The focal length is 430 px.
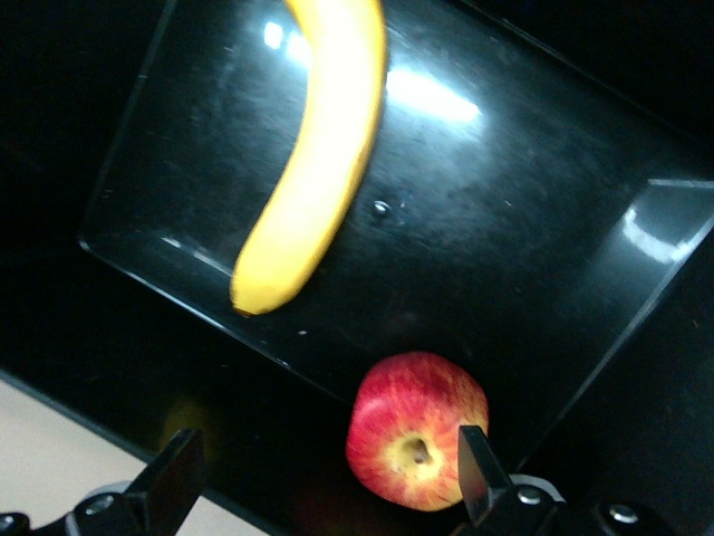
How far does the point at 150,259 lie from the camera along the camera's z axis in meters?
0.26

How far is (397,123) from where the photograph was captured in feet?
0.73

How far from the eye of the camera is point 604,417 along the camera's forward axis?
0.722 ft

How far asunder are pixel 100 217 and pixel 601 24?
0.885 ft

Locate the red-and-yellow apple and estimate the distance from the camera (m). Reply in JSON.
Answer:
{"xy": [417, 430], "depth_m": 0.194}

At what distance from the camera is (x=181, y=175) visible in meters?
0.24

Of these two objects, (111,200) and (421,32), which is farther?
(111,200)

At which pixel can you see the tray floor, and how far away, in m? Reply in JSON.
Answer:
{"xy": [537, 222], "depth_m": 0.225}

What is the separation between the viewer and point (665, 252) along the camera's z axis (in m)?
0.22

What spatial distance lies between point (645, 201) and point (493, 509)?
7.32 inches

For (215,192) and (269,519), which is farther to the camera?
(215,192)

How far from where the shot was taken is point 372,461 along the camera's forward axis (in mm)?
203

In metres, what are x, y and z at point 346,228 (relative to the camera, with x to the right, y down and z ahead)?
(-0.008, -0.024, 0.237)

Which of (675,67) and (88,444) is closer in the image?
(675,67)

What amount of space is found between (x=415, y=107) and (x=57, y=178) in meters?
0.19

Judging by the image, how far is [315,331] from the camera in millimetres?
253

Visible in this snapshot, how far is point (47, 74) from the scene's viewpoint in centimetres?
18.9

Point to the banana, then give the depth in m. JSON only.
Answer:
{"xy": [317, 168], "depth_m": 0.199}

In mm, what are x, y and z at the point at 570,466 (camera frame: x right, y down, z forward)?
(109, 101, 223)

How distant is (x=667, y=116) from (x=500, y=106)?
0.253 feet
